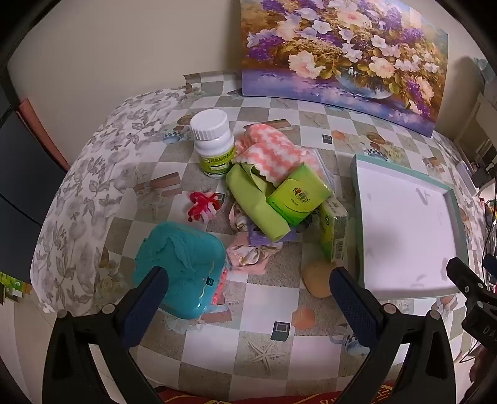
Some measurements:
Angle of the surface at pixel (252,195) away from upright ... 77°
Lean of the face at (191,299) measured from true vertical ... 82°
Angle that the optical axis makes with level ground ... 60°
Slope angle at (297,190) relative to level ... 46°
